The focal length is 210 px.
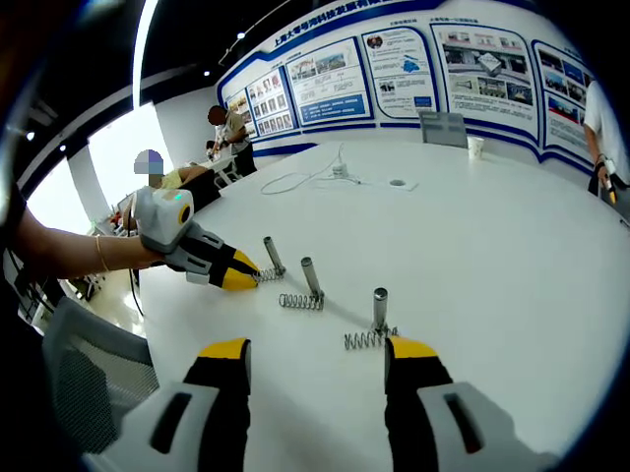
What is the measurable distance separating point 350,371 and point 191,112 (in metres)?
5.209

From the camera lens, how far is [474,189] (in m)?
0.380

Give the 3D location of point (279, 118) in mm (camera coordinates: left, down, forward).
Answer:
(652, -2060, 2929)

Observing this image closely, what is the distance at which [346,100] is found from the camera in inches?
80.94

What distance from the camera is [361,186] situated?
494 millimetres

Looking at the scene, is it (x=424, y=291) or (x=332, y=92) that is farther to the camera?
(x=332, y=92)

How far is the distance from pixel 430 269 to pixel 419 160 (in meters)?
0.533

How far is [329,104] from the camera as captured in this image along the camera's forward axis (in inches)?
87.89

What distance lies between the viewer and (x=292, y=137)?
3020 millimetres

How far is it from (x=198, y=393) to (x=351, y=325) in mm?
171

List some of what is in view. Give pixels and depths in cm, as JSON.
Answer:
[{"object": "cup", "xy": [475, 147], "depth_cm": 54.2}]

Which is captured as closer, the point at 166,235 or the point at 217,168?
the point at 166,235

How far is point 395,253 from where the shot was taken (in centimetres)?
27.4

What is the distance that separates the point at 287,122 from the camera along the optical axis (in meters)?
2.868

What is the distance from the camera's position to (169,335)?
21.8 centimetres

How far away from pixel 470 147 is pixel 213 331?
91.7 centimetres

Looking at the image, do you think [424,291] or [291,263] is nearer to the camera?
[424,291]

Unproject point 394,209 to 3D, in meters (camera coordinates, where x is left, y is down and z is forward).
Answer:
(-0.143, -0.063, 0.371)
